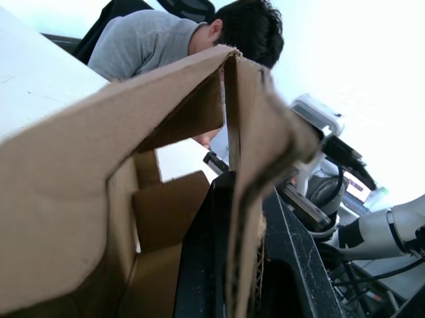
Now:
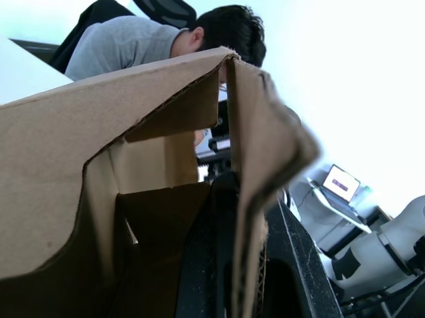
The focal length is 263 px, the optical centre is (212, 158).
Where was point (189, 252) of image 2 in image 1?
on the gripper
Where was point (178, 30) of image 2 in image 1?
[197, 24]
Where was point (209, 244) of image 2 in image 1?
on the gripper
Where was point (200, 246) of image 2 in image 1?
on the gripper
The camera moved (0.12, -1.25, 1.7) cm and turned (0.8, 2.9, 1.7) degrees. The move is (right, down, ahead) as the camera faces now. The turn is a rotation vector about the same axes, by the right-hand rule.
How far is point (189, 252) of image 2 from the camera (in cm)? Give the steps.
Match in image 1: it moves with the camera, so can't triangulate
Estimated depth ≈ 6.2 cm
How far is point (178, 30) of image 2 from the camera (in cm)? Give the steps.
Match in image 1: (197, 24)
Lens distortion: small
Corrected for the turn = (197, 24) rotated by (-0.8, -2.9, -1.7) degrees = (180, 29)
Parallax in x = 180 - 178 = 2 px, too small to triangulate
Estimated depth ≈ 84.3 cm
